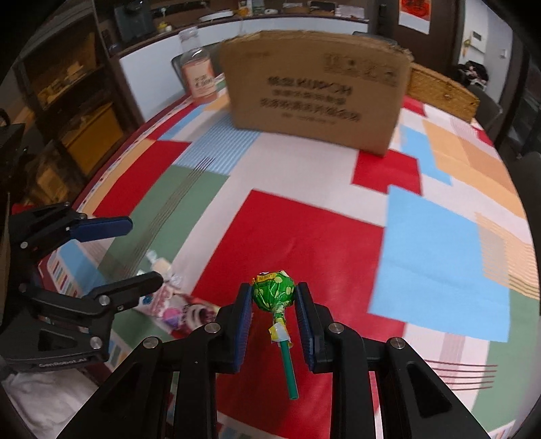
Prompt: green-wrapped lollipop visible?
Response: yes

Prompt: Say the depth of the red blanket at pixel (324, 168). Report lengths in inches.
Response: no red blanket in view

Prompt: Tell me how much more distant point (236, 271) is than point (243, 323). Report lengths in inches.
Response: 3.9 in

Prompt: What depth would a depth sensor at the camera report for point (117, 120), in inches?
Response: 30.0 in

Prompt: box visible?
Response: yes

